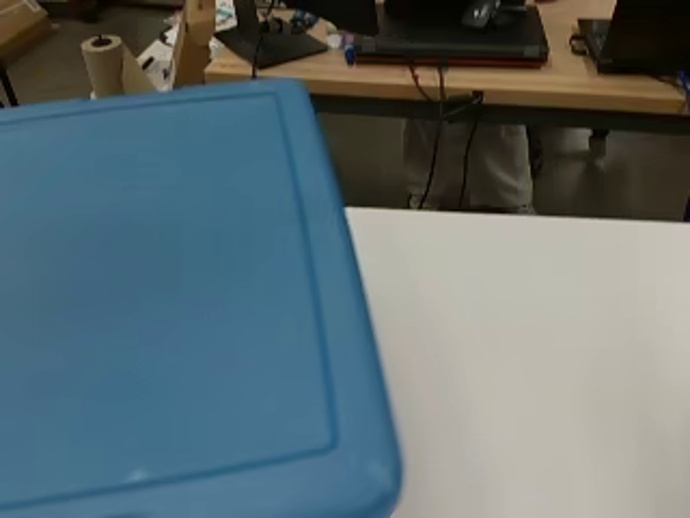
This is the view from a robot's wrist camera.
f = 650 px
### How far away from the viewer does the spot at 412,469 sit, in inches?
It's roughly 19.8 inches from the lens.

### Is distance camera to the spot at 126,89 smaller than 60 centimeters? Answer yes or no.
No

